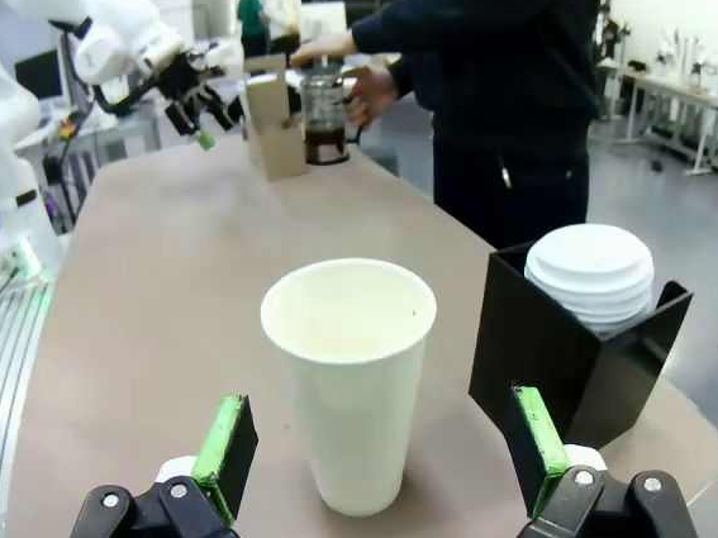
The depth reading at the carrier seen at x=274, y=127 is 909 millimetres.
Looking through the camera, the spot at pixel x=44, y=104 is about 2575 millimetres away.
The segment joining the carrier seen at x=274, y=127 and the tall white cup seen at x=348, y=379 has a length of 802 millimetres.
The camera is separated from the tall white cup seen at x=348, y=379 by 202 millimetres.
